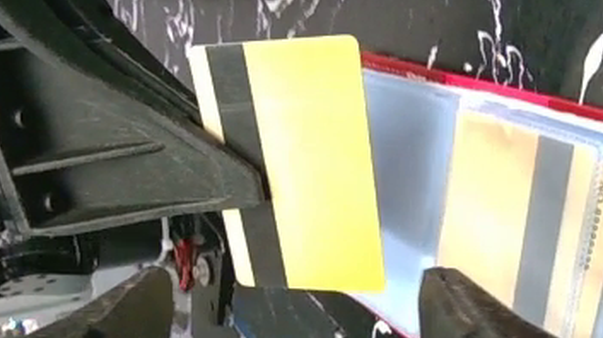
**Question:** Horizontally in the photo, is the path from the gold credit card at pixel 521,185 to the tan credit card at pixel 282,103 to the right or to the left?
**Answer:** left

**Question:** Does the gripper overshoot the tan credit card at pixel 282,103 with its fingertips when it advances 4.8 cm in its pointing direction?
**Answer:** nope

